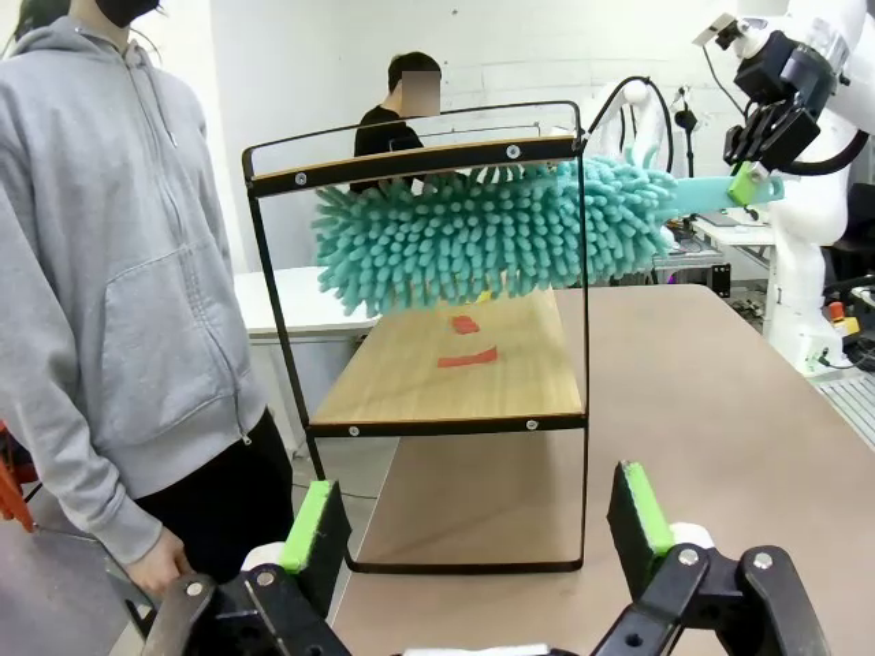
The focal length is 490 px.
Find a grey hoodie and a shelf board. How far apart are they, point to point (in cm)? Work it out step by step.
Grey hoodie: at (129, 388), depth: about 43.7 cm
Shelf board: at (393, 383), depth: about 40.4 cm
Offset in the image plane: about 28.4 cm
Depth offset = 43.7 - 40.4 = 3.3 cm
Distance = sqrt(offset in the image plane^2 + depth offset^2) = sqrt(28.4^2 + 3.3^2) = 28.6 cm
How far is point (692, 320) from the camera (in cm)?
84.1
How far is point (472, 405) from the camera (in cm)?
35.8
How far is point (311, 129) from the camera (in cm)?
245.6
